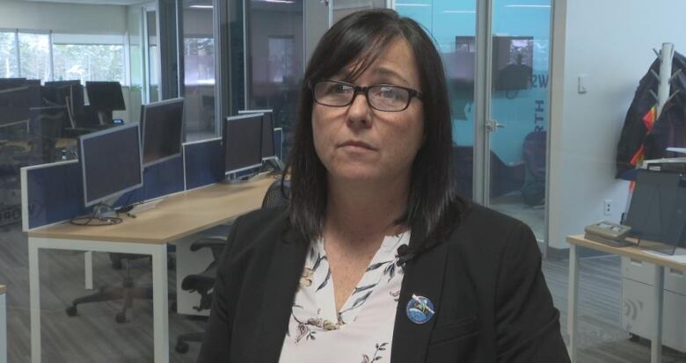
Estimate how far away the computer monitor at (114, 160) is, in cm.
370.1
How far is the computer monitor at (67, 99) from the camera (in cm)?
489.8
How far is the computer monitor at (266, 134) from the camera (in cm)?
520.9
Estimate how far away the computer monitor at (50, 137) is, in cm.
430.3
